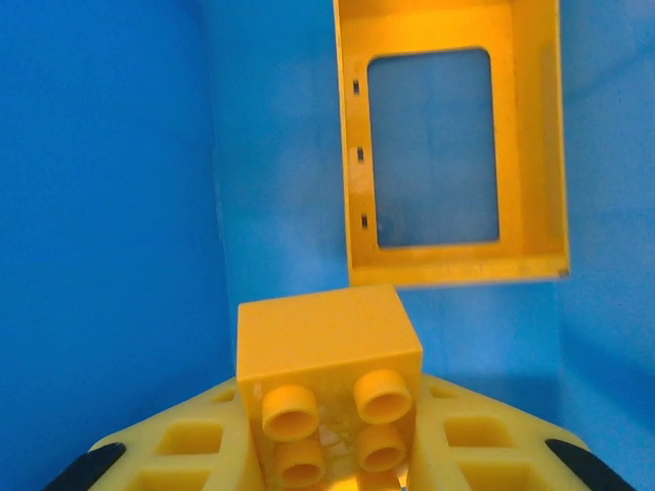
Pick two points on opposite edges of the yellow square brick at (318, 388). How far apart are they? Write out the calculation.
Actual span ≈ 2.8 cm
Edges: (242, 399), (420, 374)
Span in the image = √((420 − 242)² + (399 − 374)²) = 180 px
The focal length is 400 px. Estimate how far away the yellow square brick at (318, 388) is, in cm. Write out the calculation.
Depth = focal length × actual span ÷ span in the image = 400 × 2.8 ÷ 180 = 6.2 cm
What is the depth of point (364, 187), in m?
0.148
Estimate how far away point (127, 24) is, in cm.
11.2
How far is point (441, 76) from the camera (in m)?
0.146
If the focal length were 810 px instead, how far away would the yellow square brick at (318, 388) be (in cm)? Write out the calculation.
Depth = focal length × actual span ÷ span in the image = 810 × 2.8 ÷ 180 = 12.6 cm
